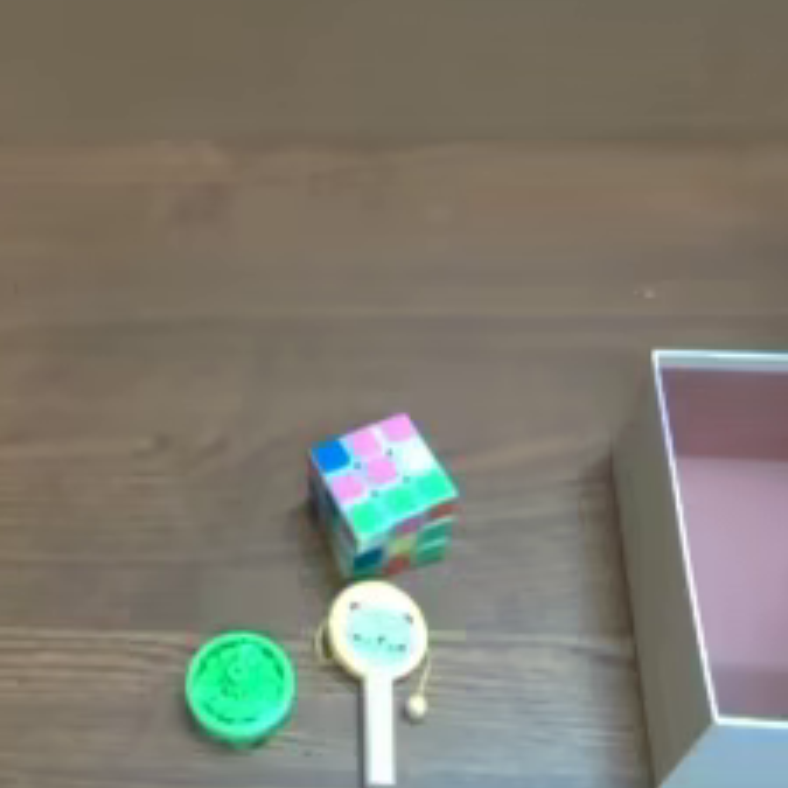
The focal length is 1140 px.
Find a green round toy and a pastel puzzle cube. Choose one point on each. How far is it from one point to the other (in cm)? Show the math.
Green round toy: pixel (236, 674), depth ~ 54.5 cm
Pastel puzzle cube: pixel (386, 499), depth ~ 55.6 cm
Difference across the image ~ 11.1 cm
Depth difference = 55.6 - 54.5 = 1.1 cm
Straight-line distance = sqrt(difference across the image**2 + depth difference**2) = sqrt(11.1**2 + 1.1**2) = 11.2 cm
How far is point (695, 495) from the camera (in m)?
0.61
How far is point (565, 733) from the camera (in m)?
0.54
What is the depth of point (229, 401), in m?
0.66
